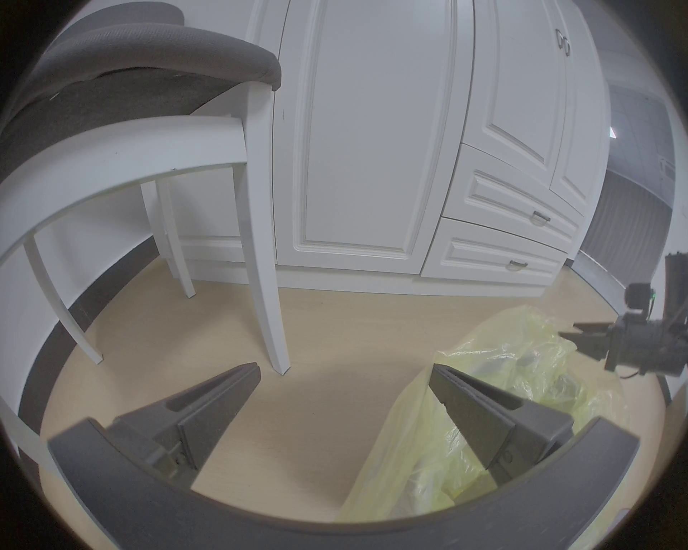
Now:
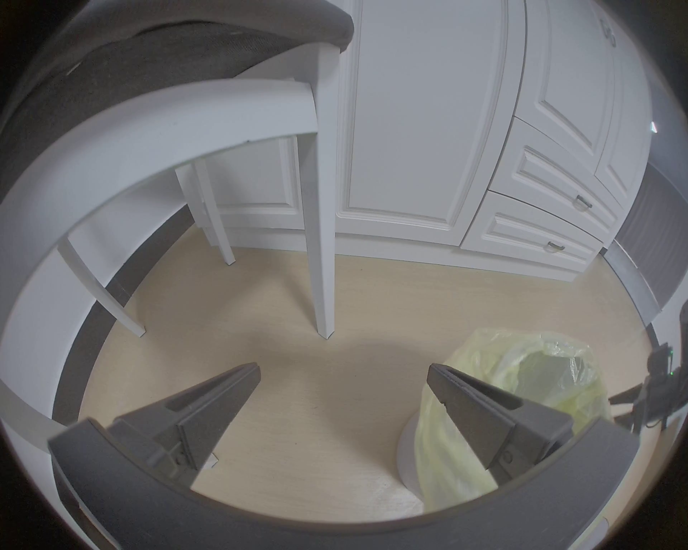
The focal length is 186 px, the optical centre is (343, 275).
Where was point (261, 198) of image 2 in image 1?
[221, 231]
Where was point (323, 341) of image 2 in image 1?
[278, 376]
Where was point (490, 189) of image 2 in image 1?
[444, 215]
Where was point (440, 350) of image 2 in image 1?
[406, 380]
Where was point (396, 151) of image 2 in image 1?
[348, 184]
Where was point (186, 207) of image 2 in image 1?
[152, 238]
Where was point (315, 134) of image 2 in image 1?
[245, 164]
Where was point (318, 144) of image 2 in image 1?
[248, 173]
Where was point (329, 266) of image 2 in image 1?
[272, 295]
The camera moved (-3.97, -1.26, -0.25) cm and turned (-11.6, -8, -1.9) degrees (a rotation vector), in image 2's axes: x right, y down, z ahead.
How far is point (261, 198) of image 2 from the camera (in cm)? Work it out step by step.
Match in image 1: (221, 231)
Lens distortion: too large to triangulate
Depth ≈ 42.2 cm
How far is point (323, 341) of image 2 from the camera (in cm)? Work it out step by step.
Match in image 1: (278, 376)
Lens distortion: too large to triangulate
Depth ≈ 36.7 cm
